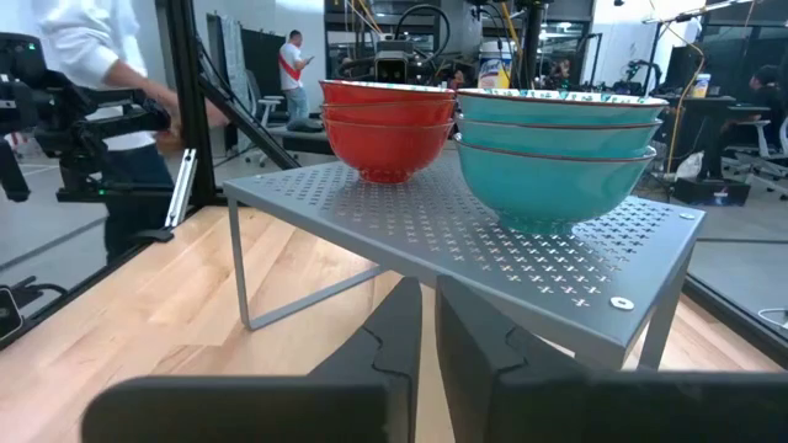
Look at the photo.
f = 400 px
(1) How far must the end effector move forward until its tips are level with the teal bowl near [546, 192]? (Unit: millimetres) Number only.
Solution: 105
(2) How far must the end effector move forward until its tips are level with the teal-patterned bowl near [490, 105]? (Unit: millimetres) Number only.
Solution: 123
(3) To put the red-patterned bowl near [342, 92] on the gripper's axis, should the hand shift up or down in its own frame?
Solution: up
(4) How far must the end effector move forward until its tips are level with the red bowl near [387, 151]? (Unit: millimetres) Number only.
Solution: 221
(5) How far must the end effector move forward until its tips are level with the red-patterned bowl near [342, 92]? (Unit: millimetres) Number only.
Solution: 219
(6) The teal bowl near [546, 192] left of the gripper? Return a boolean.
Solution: False
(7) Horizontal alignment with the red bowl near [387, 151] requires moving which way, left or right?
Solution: left
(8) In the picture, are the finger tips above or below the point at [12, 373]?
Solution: Above
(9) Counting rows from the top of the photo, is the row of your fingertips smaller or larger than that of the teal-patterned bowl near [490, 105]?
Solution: Larger
